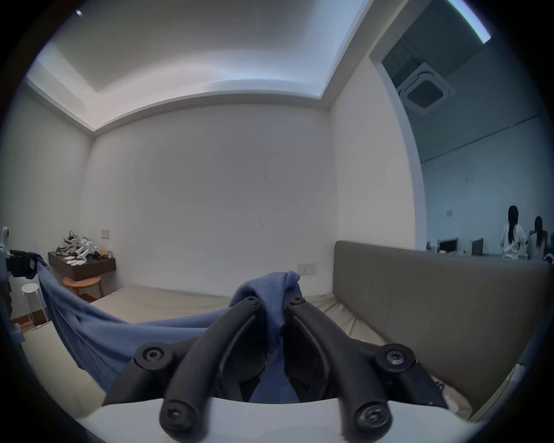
Does the spot at pixel (229, 176) sit beyond the 200 centimetres mark from the camera?
=> No.
What's the depth of the spot at pixel (211, 240) in this frame? Answer in a sentence.
=> The spot at pixel (211, 240) is at a depth of 130 centimetres.
Depth order question: does the spot at pixel (298, 127) come after the spot at pixel (355, 140) going away from the camera?
=> Yes.
If I'm looking through this camera, how far away is the spot at pixel (334, 181)? Answer in a sentence.
=> The camera's distance to the spot at pixel (334, 181) comes out to 144 centimetres.
camera to the spot at pixel (320, 181) distance pls
Answer in a sentence.
=> The z-distance from the camera to the spot at pixel (320, 181) is 143 centimetres.
Give me the range from the camera to the spot at pixel (327, 212). Answer in a sentence.
=> The camera is separated from the spot at pixel (327, 212) by 142 centimetres.
Between the spot at pixel (355, 140) and the spot at pixel (327, 212), what's the distance? Answer in a sentence.
=> The distance separating the spot at pixel (355, 140) and the spot at pixel (327, 212) is roughly 66 centimetres.
